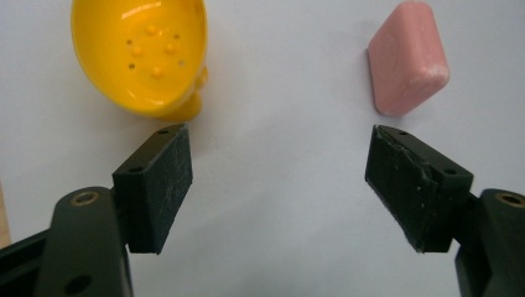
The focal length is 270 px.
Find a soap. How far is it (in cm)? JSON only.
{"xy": [407, 58], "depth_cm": 18.7}
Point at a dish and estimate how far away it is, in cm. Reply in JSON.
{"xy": [141, 56], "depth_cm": 18.0}
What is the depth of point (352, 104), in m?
0.222
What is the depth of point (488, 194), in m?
0.070
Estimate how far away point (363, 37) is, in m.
0.255
